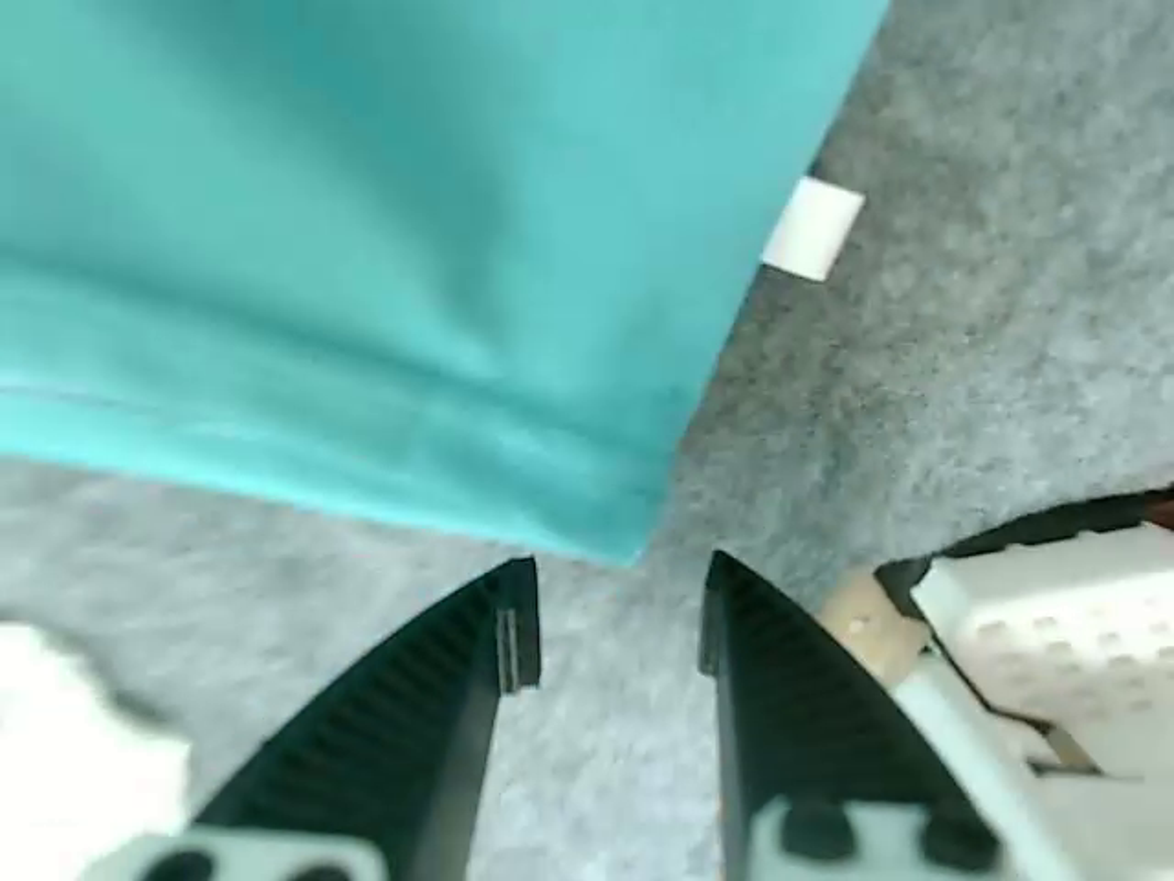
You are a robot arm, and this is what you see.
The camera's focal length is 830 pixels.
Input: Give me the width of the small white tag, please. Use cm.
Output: Best guess: 1.1 cm.
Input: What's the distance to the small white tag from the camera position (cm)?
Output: It's roughly 13.1 cm from the lens.
